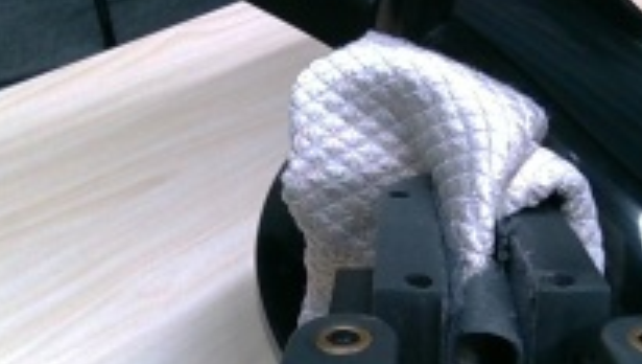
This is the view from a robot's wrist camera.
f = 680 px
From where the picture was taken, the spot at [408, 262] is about 8 centimeters away.
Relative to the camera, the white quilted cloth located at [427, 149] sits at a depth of 11 centimeters.
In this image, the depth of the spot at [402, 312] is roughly 8 centimeters.
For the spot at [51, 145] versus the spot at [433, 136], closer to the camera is the spot at [433, 136].
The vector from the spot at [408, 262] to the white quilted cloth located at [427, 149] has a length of 3 centimeters.
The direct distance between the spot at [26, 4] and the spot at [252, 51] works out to 117 centimeters.
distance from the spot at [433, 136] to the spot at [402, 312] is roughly 4 centimeters
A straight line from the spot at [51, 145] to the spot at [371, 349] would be 37 centimeters long.
